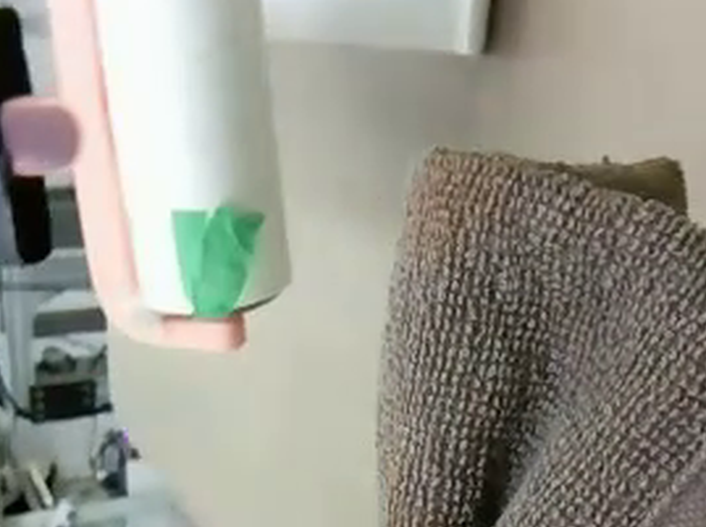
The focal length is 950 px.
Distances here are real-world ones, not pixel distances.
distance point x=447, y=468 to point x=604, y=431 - 2 centimeters
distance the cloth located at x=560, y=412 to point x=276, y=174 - 17 centimeters
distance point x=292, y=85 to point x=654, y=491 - 39 centimeters
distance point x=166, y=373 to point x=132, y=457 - 170 centimeters
